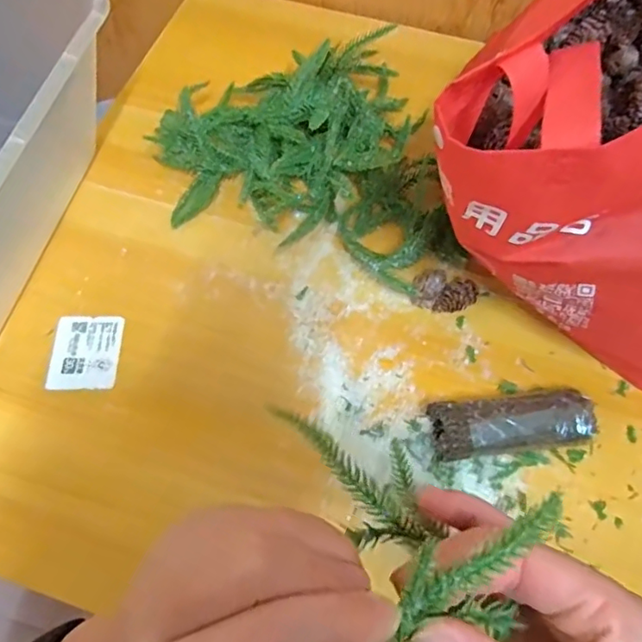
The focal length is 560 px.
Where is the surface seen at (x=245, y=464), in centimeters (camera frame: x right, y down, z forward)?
(-5.2, 9.9, 38.7)

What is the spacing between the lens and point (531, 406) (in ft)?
1.254

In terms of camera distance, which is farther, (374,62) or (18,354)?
(374,62)

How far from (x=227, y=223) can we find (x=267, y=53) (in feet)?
0.746

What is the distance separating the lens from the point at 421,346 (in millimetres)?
427

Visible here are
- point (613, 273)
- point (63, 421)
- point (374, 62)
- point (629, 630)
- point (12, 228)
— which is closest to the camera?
point (629, 630)

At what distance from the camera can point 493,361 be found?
16.66 inches

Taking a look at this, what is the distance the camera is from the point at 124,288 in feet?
1.465

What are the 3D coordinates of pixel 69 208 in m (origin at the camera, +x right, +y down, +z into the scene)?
(-0.214, -0.096, 0.480)

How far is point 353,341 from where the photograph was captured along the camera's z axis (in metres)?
0.428

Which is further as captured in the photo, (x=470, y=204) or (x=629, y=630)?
(x=470, y=204)

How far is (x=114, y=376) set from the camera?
0.414m

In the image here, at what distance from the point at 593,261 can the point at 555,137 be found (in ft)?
0.357

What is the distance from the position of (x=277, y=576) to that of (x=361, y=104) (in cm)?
40.5

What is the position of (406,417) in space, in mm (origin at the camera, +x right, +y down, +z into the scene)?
(61, 68, 400)

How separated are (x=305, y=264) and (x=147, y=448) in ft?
0.608

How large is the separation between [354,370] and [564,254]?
0.166 meters

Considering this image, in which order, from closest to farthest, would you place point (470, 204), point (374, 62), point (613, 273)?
point (470, 204) → point (613, 273) → point (374, 62)

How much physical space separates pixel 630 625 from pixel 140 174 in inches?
18.93

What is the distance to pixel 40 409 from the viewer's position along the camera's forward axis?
0.399 metres

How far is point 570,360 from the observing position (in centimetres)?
42.8

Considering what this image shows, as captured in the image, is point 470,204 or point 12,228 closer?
point 470,204

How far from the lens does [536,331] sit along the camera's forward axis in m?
0.442
